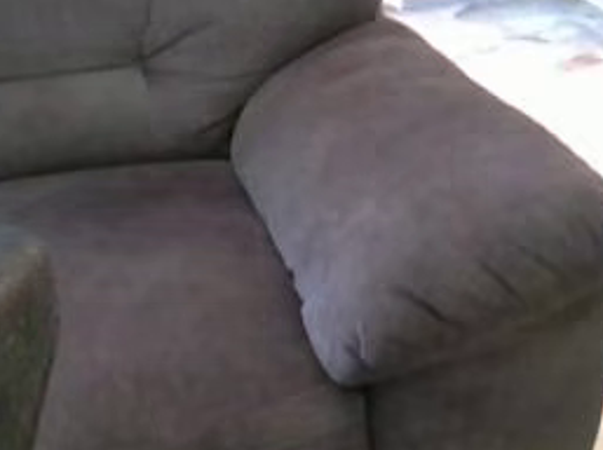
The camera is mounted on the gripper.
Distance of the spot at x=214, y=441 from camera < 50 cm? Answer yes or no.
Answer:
no
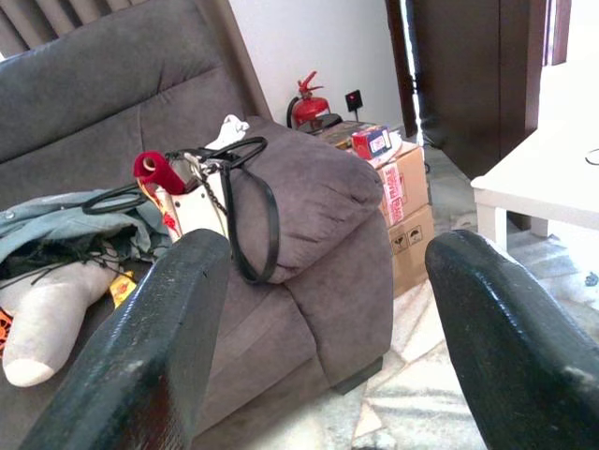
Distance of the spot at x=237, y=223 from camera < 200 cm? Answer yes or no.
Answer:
yes
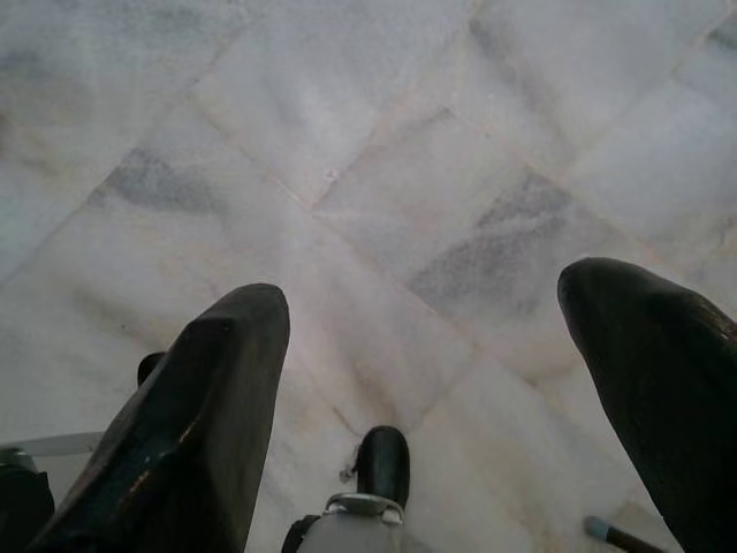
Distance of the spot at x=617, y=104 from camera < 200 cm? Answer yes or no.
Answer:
yes
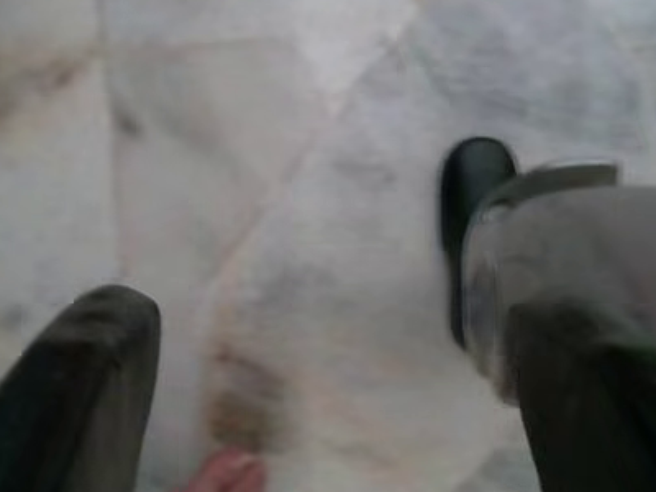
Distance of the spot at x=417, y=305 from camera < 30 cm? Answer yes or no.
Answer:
no
